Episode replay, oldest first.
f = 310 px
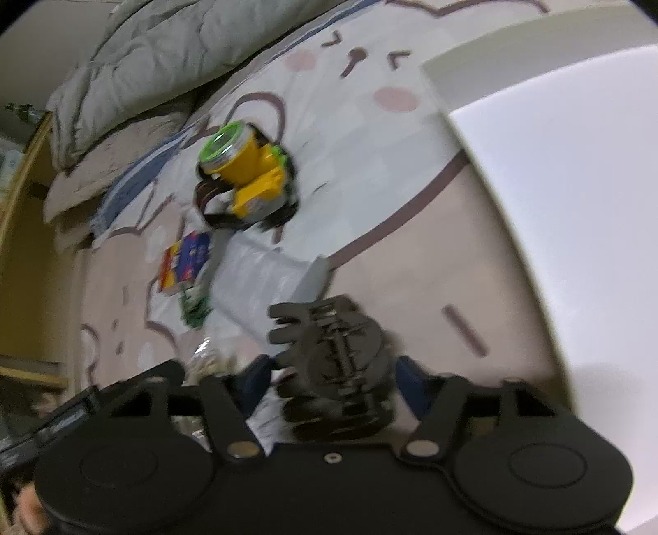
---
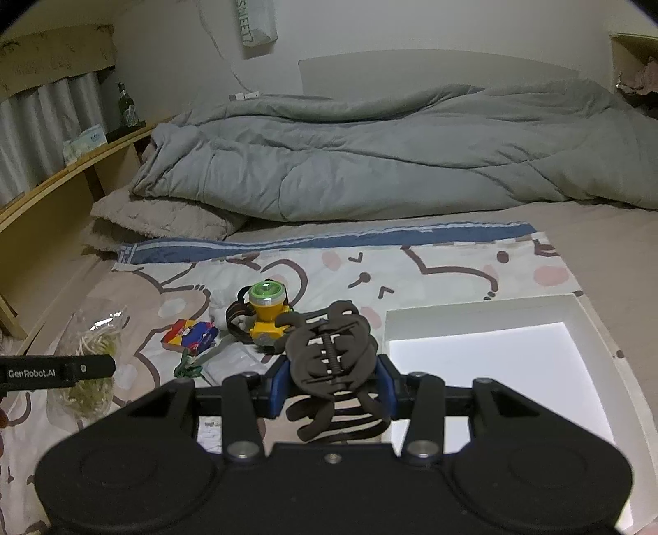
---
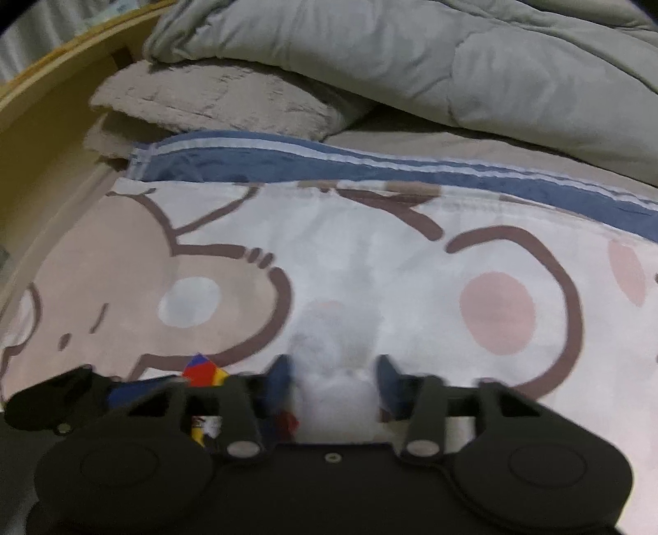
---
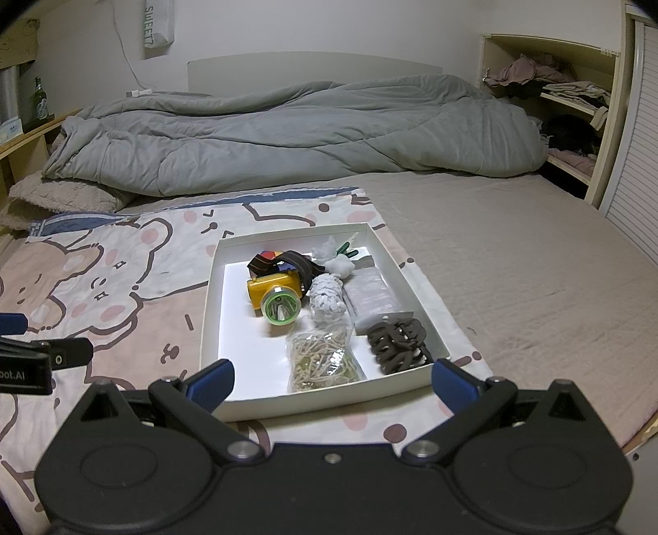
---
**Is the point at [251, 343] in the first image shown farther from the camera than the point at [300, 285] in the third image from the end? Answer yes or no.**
No

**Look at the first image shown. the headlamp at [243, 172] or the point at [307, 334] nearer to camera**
point at [307, 334]

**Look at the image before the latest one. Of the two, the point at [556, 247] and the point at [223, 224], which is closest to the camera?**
point at [556, 247]

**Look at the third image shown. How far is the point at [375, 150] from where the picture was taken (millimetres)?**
327

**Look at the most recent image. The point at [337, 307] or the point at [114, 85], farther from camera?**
point at [114, 85]

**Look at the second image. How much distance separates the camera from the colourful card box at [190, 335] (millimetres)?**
443

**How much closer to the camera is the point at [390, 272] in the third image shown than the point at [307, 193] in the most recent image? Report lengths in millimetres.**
551

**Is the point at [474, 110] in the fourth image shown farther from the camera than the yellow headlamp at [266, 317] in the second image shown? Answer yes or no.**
Yes

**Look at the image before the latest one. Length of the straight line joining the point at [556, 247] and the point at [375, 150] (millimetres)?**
237

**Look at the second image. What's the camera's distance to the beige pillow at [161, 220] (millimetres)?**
646

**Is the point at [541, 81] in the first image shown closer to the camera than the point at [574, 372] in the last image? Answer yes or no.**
Yes

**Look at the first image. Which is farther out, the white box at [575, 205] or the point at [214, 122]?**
point at [214, 122]

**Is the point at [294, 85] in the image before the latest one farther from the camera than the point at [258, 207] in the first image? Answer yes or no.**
Yes

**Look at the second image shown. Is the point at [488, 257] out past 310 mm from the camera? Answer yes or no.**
Yes

